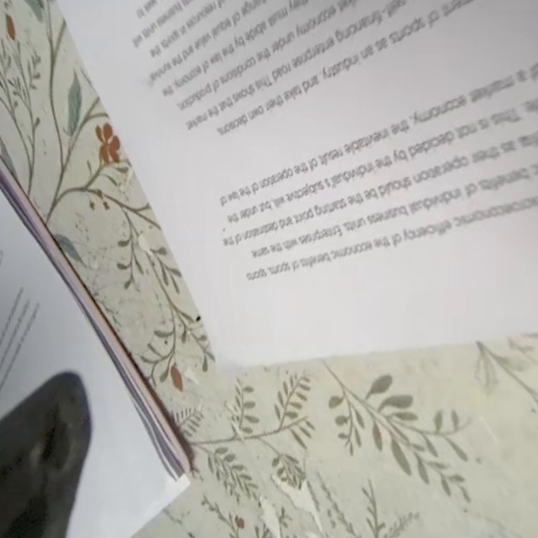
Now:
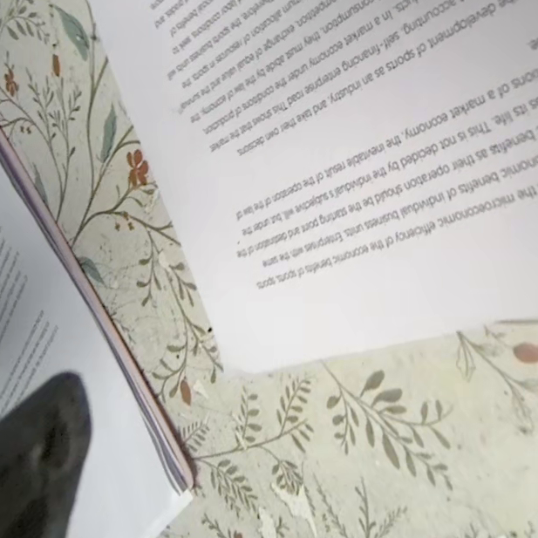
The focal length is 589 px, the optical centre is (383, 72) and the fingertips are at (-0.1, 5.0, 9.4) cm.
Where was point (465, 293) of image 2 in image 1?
[487, 301]
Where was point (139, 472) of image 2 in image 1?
[133, 454]
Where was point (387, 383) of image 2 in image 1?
[396, 388]
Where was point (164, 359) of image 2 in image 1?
[152, 344]
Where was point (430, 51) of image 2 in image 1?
[444, 19]
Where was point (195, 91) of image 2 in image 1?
[166, 61]
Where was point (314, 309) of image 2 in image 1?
[311, 305]
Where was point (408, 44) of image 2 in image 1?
[417, 11]
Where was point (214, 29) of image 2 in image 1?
out of view
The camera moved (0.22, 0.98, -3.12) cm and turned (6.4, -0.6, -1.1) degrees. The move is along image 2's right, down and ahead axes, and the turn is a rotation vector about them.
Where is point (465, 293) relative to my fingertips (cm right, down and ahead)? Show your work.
In image 1: (487, 301)
Lens distortion: small
Corrected for the turn = (487, 301) rotated by (-6.4, 0.6, 1.1) degrees = (494, 383)
Parallax in y = 383 - 293 = 90 px
Pixels from centre = 383 - 72 = 311 px
Depth = (focal length * move down - pixels from centre * move ahead) / parallax = (589 * 0.98 - 311 * (-3.12)) / 90 = (577.22 - (-970.32)) / 90 = 1547.54 / 90 = 17.2 cm
Right of the camera: about 2.4 cm
Down from the camera: about 6.1 cm
From the fingertips = (right, down, depth) - fingertips = (2.4, 6.1, 17.2) - (-0.1, 5.0, 9.4) = (2.5, 1.1, 7.8) cm
If I closed now, would that point be between the fingertips? no
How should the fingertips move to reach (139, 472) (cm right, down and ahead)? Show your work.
In image 1: (133, 454)
Lens distortion: small
Corrected for the turn = (133, 454) rotated by (-6.4, 0.6, 1.1) degrees = (111, 548)
Parallax in y = 548 - 472 = 76 px
Pixels from centre = 548 - 72 = 476 px
Depth = (focal length * move down - pixels from centre * move ahead) / parallax = (589 * 0.98 - 476 * (-3.12)) / 76 = (577.22 - (-1485.12)) / 76 = 2062.34 / 76 = 27.1 cm
Right of the camera: about -11.2 cm
Down from the camera: about 17.2 cm
From the fingertips = (right, down, depth) - fingertips = (-11.2, 17.2, 27.1) - (-0.1, 5.0, 9.4) = (-11.1, 12.2, 17.7) cm
If I closed now, would that point be between the fingertips? no
